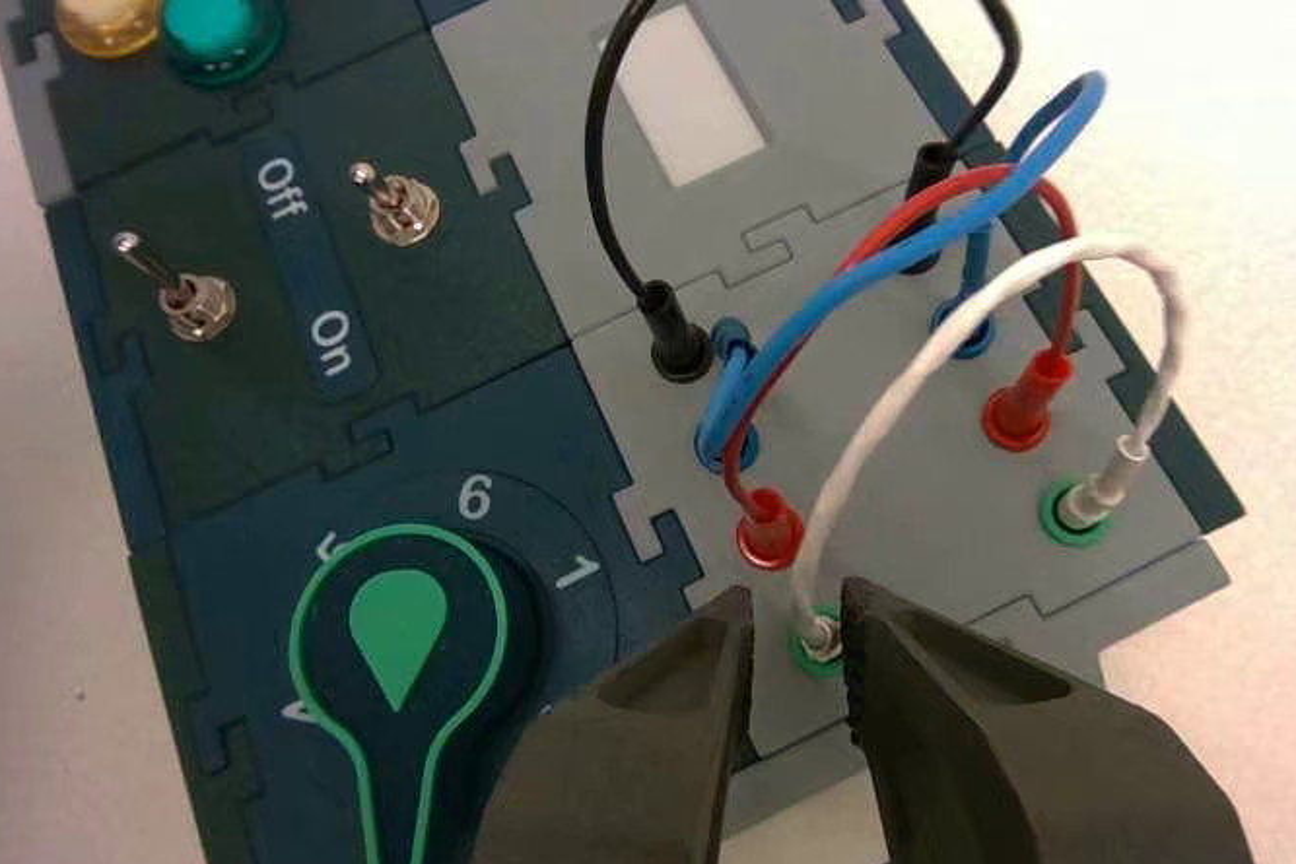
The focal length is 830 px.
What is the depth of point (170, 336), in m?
0.194
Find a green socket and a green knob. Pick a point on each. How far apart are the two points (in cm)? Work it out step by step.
Green socket: pixel (1077, 513), depth ≈ 15.8 cm
Green knob: pixel (399, 643), depth ≈ 15.0 cm
Gap across the image ≈ 12.9 cm
Depth gap = 15.8 − 15.0 = 0.8 cm
Straight-line distance = √(gap across the image² + depth gap²) = √(12.9² + 0.8²) = 12.9 cm
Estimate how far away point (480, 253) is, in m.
0.193
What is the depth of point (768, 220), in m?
0.189
